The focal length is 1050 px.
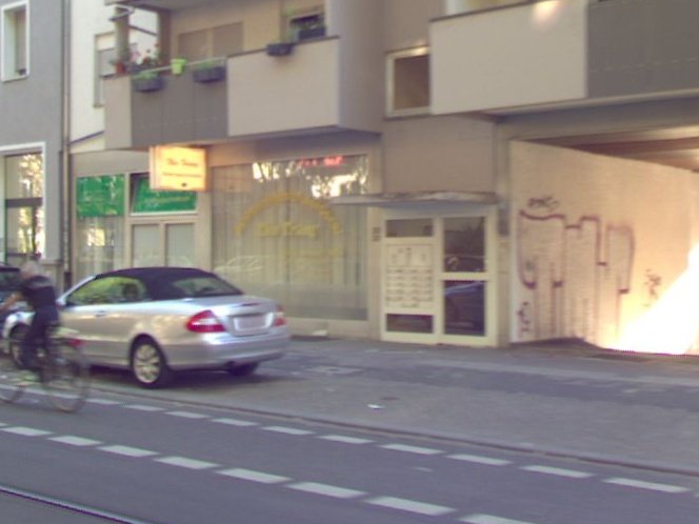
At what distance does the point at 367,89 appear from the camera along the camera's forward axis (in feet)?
57.9

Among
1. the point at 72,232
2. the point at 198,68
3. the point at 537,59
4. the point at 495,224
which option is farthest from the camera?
the point at 72,232

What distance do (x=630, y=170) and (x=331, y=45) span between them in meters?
6.58

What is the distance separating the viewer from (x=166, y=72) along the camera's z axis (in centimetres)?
2120

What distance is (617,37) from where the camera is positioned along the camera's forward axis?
45.2 feet

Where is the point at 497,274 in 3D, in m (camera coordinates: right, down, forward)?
(2.31, 0.18, 16.65)

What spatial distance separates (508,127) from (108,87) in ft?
34.4

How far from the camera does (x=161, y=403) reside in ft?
37.0

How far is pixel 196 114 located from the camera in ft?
61.0

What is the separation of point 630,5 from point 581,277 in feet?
19.1

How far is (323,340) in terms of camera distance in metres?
17.6

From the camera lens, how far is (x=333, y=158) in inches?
740

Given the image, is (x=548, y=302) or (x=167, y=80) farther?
(x=167, y=80)

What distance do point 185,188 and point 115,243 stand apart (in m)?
2.49

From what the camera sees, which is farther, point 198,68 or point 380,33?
point 198,68

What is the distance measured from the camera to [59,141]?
2327cm

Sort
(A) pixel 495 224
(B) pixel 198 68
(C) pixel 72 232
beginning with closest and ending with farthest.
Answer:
(A) pixel 495 224 → (B) pixel 198 68 → (C) pixel 72 232

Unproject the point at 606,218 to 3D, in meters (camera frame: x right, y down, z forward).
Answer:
(4.58, -0.77, 19.10)

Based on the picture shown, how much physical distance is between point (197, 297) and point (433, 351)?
4323 mm

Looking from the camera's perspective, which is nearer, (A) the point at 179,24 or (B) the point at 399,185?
(B) the point at 399,185

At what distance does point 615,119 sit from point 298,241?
637 cm

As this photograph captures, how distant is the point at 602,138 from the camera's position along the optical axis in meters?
17.2

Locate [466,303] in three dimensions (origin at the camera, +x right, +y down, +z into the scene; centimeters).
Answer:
(221, 76, 2012)
